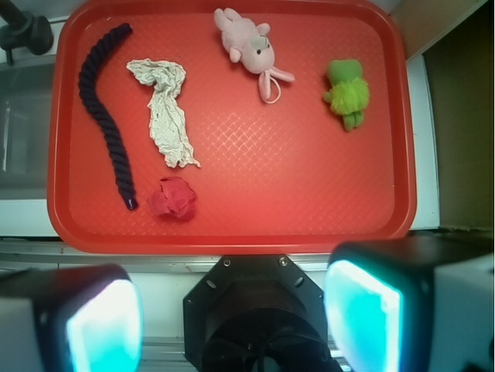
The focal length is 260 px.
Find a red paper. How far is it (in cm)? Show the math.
Pixel: (172, 197)
Edges: (170, 216), (176, 177)
Size in pixels = √((176 − 170)² + (216 − 177)²) = 39 px
Physical size ≈ 3.9 cm
Distance from the camera = focal length × physical size ÷ size in pixels = 260 × 3.9 ÷ 39 = 26.0 cm
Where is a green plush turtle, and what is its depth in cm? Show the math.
Pixel: (346, 93)
Edges: (346, 59), (346, 130)
Size in pixels = 130 − 59 = 71 px
Physical size ≈ 7.5 cm
Distance from the camera = focal length × physical size ÷ size in pixels = 260 × 7.5 ÷ 71 = 27.5 cm
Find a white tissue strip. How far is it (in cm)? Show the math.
Pixel: (164, 112)
Edges: (153, 61), (188, 163)
Size in pixels = √((188 − 153)² + (163 − 61)²) = 108 px
Physical size ≈ 11.8 cm
Distance from the camera = focal length × physical size ÷ size in pixels = 260 × 11.8 ÷ 108 = 28.4 cm
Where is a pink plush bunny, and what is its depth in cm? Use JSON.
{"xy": [252, 46], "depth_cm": 25.6}
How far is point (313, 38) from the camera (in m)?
0.29
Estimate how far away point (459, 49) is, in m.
0.25
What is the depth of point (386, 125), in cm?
28.8
